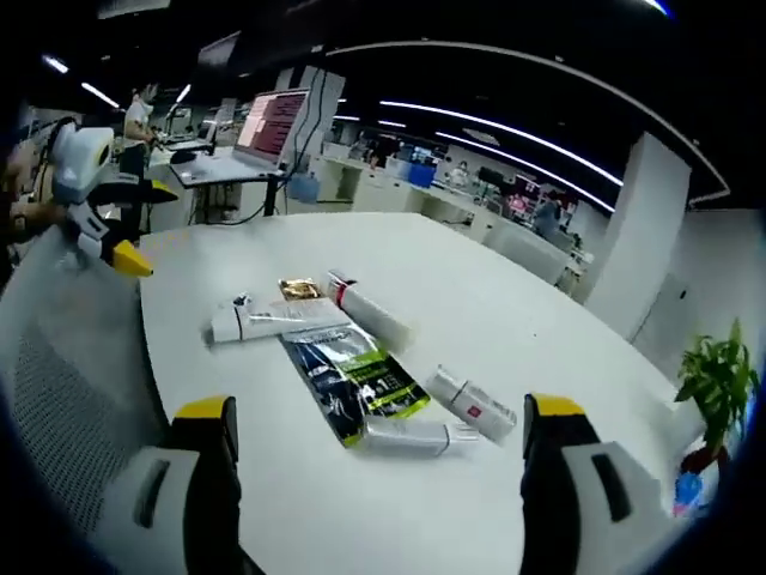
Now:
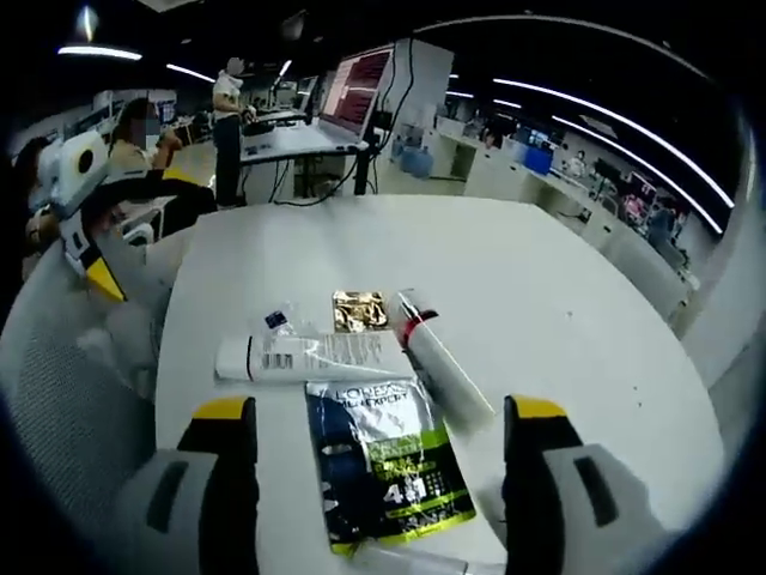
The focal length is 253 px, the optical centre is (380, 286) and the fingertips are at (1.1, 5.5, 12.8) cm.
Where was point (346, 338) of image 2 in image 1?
[300, 303]
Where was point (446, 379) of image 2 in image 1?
[375, 319]
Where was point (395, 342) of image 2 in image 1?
[332, 304]
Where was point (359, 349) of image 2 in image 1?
[310, 309]
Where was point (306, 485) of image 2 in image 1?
[303, 399]
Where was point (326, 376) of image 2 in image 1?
[294, 328]
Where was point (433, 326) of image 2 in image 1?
[357, 288]
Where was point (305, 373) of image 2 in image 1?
[280, 327]
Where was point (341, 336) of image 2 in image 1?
[296, 302]
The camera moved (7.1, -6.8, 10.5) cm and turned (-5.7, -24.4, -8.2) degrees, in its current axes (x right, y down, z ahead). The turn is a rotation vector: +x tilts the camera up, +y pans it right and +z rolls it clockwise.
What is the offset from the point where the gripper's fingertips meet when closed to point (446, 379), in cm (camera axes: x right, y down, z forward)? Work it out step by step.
Same point in image 1: (375, 319)
Lens distortion: too large to triangulate
Estimated depth ≈ 21.6 cm
Right of the camera ≈ 6.1 cm
Down from the camera ≈ 8.5 cm
Offset = (right, down, depth) - fingertips = (6.1, 8.5, 21.6) - (1.1, 5.5, 12.8) = (5.0, 3.0, 8.8) cm
Would closing now pinch that exact spot? no
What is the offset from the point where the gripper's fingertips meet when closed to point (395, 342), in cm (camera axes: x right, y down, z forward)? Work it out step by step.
Same point in image 1: (332, 304)
Lens distortion: small
With the camera's turn undone = (332, 304) rotated by (5.7, 24.4, 8.2) degrees = (441, 279)
Parallax in y = 279 - 342 = -63 px
Pixels from centre = 279 - 286 = -7 px
Depth = (focal length × move down - pixels from centre × move ahead) / parallax = (253 × (-6.8) - (-7) × 10.5) / (-63) = (-1720.4 - (-73.5)) / (-63) = -1646.9 / (-63) = 26.1 cm
Right of the camera = (x - centre x) × depth / focal length = (395 - 380) × 26.1 / 253 = 1.5 cm
Down from the camera = (y - centre y) × depth / focal length = (342 - 286) × 26.1 / 253 = 5.8 cm
Offset = (right, down, depth) - fingertips = (1.5, 5.8, 26.1) - (1.1, 5.5, 12.8) = (0.4, 0.3, 13.3) cm
Would closing now pinch that exact spot? no
